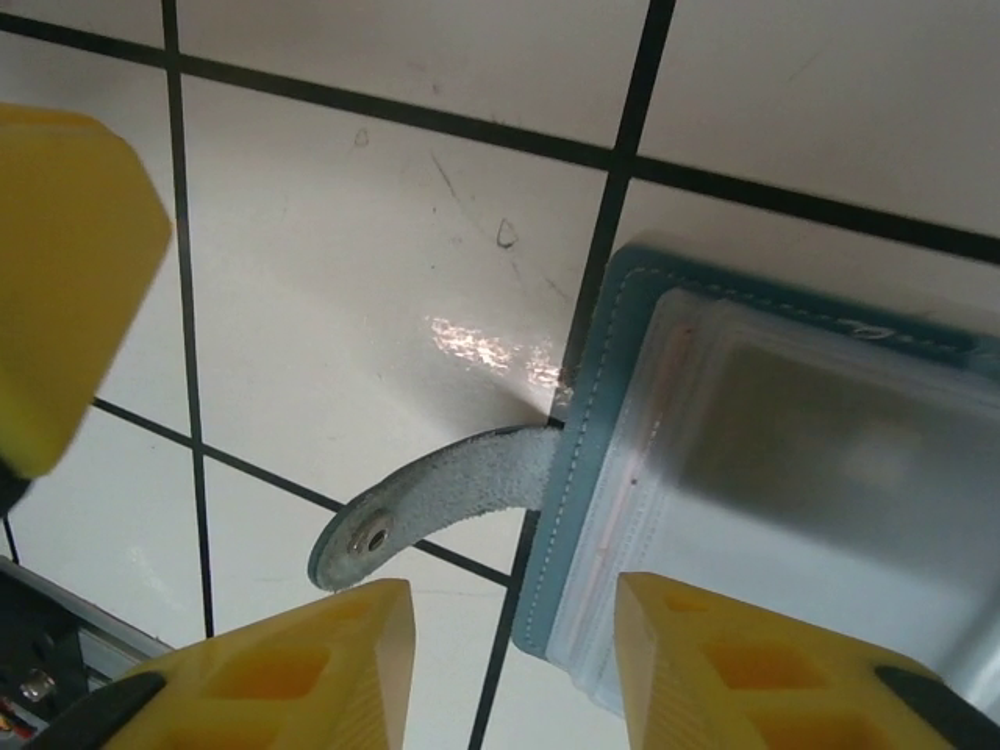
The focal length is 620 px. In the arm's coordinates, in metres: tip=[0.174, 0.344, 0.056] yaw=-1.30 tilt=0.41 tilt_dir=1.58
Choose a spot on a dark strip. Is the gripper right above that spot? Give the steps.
Dark strip: at (175, 94)
Where the gripper would land: (582, 489)
Error right in the image ~ -0.095 m
Error up in the image ~ 0.078 m
Image right, in the arm's axes = (cos(yaw), sin(yaw)) = (cos(-1.30), sin(-1.30)) = (0.267, -0.964)
Image up, in the arm's axes = (-sin(yaw), cos(yaw)) = (0.964, 0.267)
Move = error right * image right + error up * image up = -0.095 * (0.267, -0.964) + 0.078 * (0.964, 0.267) = (0.050, 0.112) m
Target = tip + move = (0.174, 0.344) + (0.050, 0.112) = (0.224, 0.456) m
Length of the move = sqrt(0.050**2 + 0.112**2) = 0.123 m
Lined up (within 0.02 m)? 0.123 >= 0.02, so no
